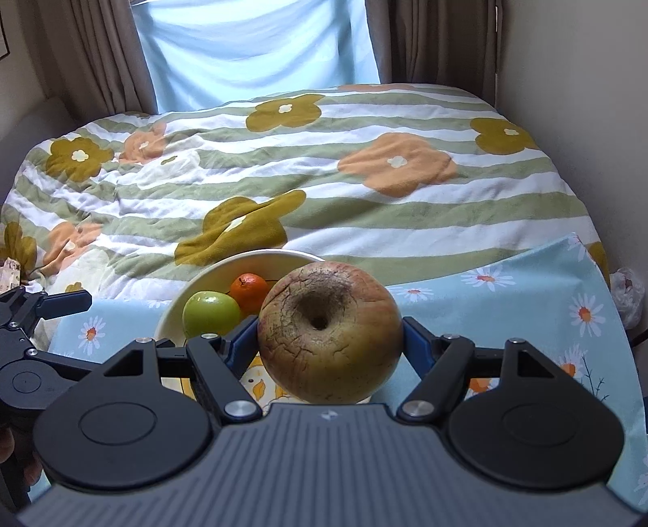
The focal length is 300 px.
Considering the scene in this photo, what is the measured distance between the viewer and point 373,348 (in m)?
0.11

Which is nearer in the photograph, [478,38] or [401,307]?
[401,307]

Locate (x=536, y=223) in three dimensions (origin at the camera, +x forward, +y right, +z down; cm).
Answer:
(50.1, 41.9, -5.4)

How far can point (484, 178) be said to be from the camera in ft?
2.04

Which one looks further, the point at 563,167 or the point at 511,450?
the point at 563,167

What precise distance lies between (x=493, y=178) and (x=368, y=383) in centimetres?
66.1

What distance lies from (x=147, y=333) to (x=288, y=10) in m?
1.35

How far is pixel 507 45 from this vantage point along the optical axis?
2.723ft

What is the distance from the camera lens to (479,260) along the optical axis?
48.3cm

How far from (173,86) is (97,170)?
0.65 metres

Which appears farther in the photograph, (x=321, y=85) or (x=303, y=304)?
(x=321, y=85)

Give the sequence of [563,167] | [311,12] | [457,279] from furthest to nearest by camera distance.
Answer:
[311,12]
[563,167]
[457,279]

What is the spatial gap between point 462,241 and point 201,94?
4.527 feet

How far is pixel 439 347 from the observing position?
3.64 inches

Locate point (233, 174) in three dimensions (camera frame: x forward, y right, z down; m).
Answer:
(0.764, -0.251, -0.202)

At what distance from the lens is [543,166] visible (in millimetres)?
593

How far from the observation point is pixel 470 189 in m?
0.60

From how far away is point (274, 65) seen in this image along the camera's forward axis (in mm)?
1198

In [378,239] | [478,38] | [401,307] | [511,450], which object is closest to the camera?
[511,450]

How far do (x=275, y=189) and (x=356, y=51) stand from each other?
95.3 centimetres

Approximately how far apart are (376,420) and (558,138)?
3.533 feet

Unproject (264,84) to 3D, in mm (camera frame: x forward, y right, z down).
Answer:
(1256, -299, -782)

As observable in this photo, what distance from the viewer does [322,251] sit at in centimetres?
55.3
